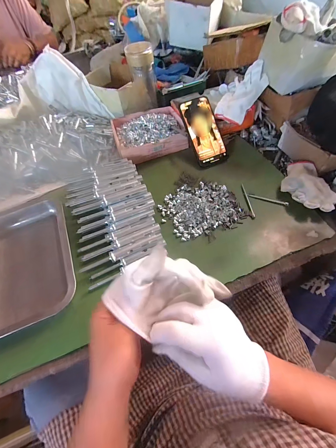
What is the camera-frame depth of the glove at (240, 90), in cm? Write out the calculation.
Opposite edges: (262, 59), (221, 118)
Real size across the line of sight: about 17.1 cm
Size in the image = sqrt((262 - 221)^2 + (118 - 59)^2) = 72 px
Focal length: about 220 px
Depth = focal length * real size / size in the image = 220 * 17.1 / 72 = 52.3 cm
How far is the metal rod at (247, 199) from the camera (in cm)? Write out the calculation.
Opposite edges: (242, 183), (253, 219)
Real size across the line of sight: about 7.7 cm
Size in the image = sqrt((253 - 242)^2 + (219 - 183)^2) = 38 px
Depth = focal length * real size / size in the image = 220 * 7.7 / 38 = 44.6 cm
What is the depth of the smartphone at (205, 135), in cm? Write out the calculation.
Opposite edges: (191, 99), (214, 163)
Real size across the line of sight: about 16.2 cm
Size in the image = sqrt((214 - 191)^2 + (163 - 99)^2) = 68 px
Depth = focal length * real size / size in the image = 220 * 16.2 / 68 = 52.4 cm
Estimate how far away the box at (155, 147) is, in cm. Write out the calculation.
Opposite edges: (116, 146), (183, 125)
Real size across the line of sight: about 18.5 cm
Size in the image = sqrt((183 - 116)^2 + (146 - 125)^2) = 70 px
Depth = focal length * real size / size in the image = 220 * 18.5 / 70 = 58.1 cm
